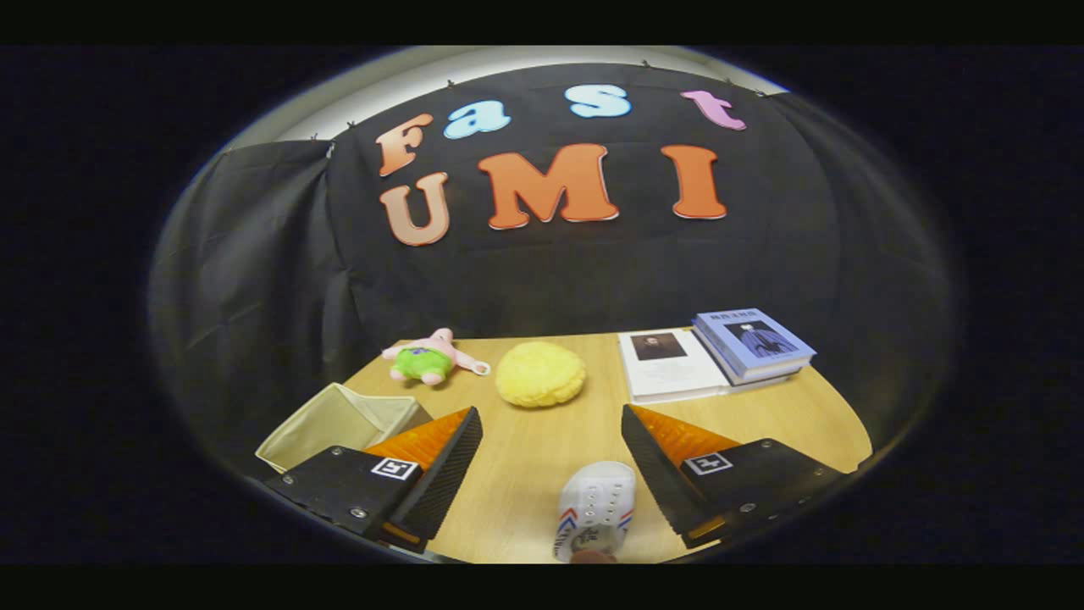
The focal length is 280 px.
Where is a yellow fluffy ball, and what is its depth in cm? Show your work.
Position in the image: (539, 369)
Edge pixels: (495, 374), (585, 374)
Size in the image = 585 - 495 = 90 px
Real size ≈ 15.1 cm
Depth = focal length * real size / size in the image = 280 * 15.1 / 90 = 47.0 cm
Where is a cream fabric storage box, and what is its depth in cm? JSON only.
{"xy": [348, 420], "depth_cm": 32.5}
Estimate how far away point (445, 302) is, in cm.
87.2
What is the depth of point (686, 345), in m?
0.568
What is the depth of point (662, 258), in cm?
69.8
